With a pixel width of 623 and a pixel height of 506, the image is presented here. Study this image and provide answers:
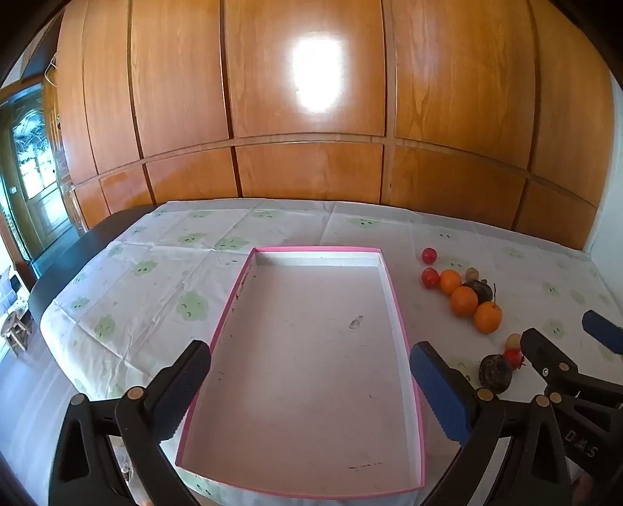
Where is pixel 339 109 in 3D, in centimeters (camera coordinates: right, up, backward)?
(6.6, 34.9, -43.0)

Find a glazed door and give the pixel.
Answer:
[37, 164]

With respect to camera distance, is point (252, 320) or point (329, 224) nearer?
point (252, 320)

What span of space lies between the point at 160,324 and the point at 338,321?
23.4cm

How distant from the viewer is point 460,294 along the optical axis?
25.8 centimetres

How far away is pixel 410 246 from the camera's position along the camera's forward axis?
393mm

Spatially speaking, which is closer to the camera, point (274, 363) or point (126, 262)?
point (274, 363)

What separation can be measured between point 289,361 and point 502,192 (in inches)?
23.94

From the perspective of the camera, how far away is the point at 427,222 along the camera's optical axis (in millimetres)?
465

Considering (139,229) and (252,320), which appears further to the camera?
(139,229)

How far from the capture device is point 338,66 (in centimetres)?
36.3

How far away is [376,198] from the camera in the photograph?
0.540 metres

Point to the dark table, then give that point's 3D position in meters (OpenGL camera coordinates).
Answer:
[117, 222], at (-0.654, 0.165, -0.604)

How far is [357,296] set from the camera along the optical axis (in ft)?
0.976

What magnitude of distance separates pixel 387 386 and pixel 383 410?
0.084 feet

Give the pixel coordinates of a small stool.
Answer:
(15, 330)

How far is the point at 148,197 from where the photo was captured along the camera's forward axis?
0.695 meters

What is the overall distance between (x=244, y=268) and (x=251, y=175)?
1.210 feet

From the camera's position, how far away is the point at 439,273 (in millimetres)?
337

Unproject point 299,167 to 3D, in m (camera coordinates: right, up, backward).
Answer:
(-0.024, 0.248, -0.537)
